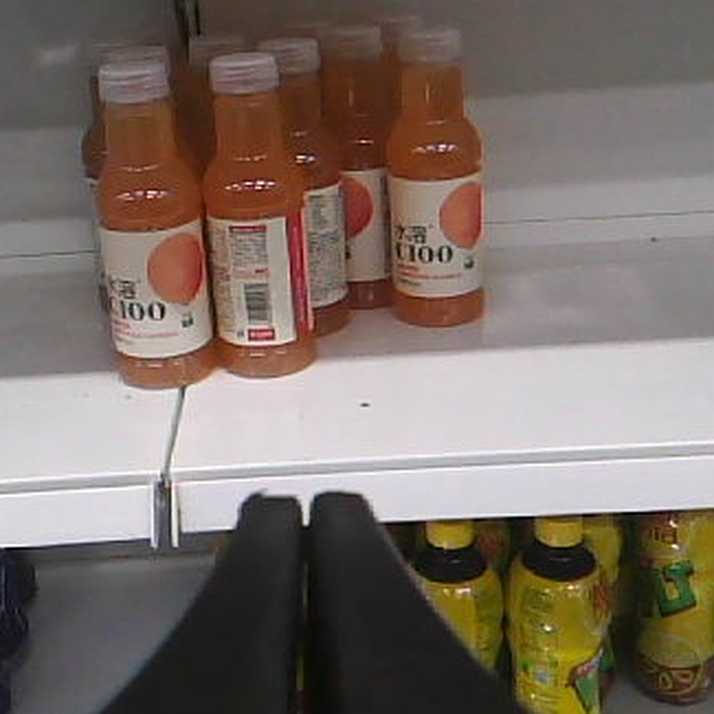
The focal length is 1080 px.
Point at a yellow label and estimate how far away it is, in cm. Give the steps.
Location: (559, 620)
Opposite edges: (512, 657), (598, 660)
Apparent size = √((598 − 512)² + (660 − 657)²) = 86 px
Physical size ≈ 5.4 cm
Depth = focal length × physical size ÷ apparent size = 1080 × 5.4 ÷ 86 = 67.8 cm
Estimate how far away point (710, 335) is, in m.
0.705
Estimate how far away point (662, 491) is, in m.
0.579
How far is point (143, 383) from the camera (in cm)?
68.2
